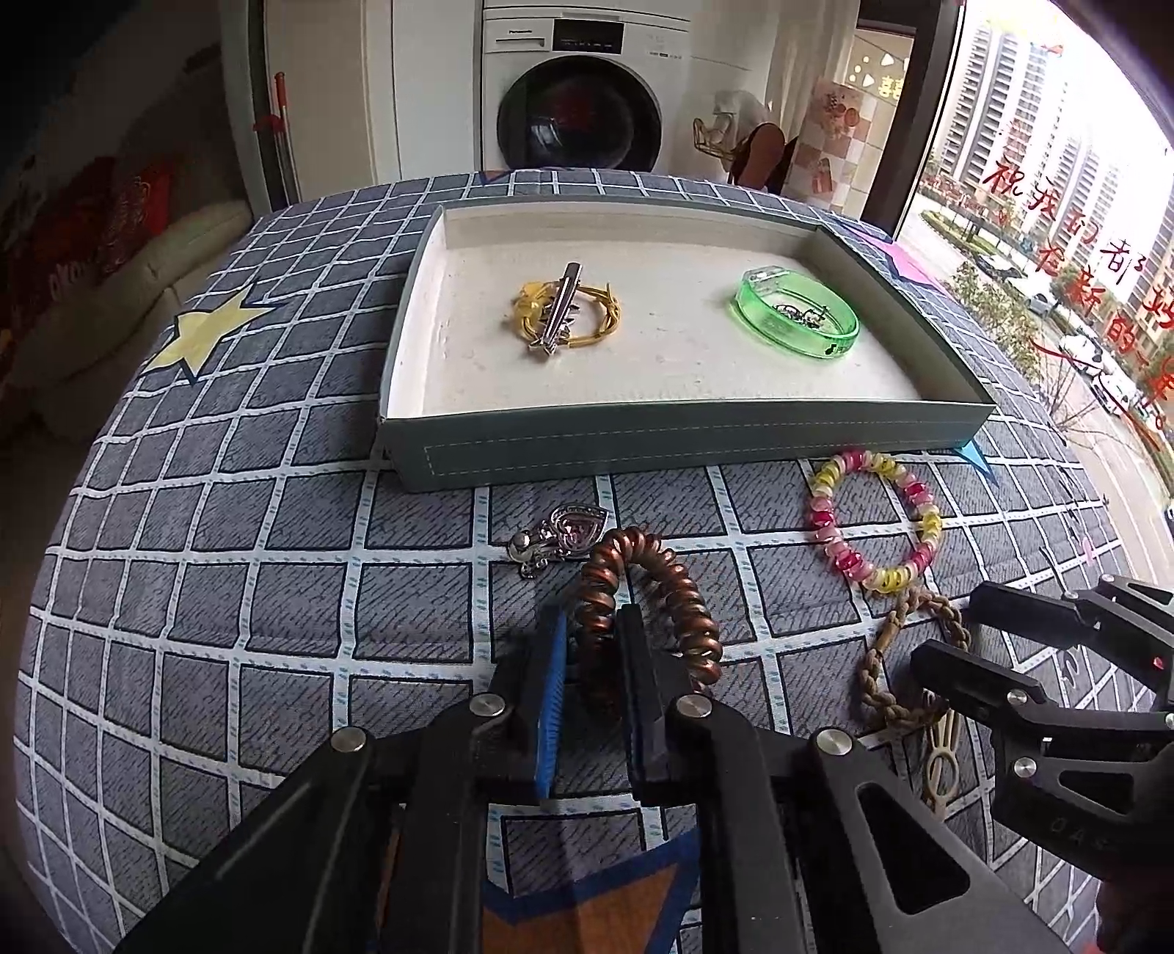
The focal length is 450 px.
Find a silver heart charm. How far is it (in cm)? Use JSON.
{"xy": [561, 540], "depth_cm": 14.3}
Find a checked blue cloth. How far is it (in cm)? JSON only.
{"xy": [221, 529], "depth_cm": 13.6}
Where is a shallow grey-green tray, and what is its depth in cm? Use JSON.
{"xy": [682, 448], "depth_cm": 15.6}
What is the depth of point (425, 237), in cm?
20.5
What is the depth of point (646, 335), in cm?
20.9
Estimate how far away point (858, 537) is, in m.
0.16
